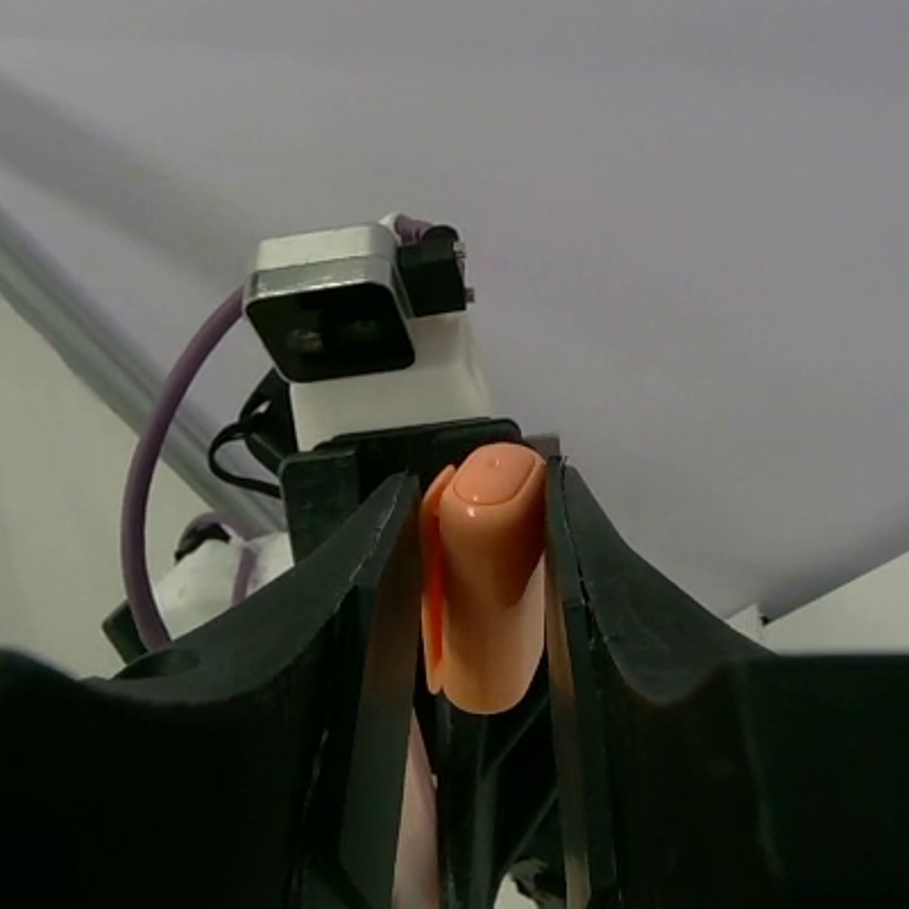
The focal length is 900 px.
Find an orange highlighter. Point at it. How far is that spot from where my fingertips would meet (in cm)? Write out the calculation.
Where the fingertips would meet: pixel (485, 487), depth ≈ 14.9 cm
Orange highlighter: pixel (483, 608), depth ≈ 14.0 cm
Ahead = object depth − fingertip depth = 14.0 − 14.9 = -0.9 cm
Right of the fingertips ≈ 0.0 cm
Down from the fingertips ≈ 1.8 cm
Straight-line distance = √(ahead² + right² + down²) = √((-0.9)² + 0.0² + 1.8²) = 2.0 cm
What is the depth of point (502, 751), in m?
0.213
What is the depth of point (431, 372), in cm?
26.4
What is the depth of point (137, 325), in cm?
77.4
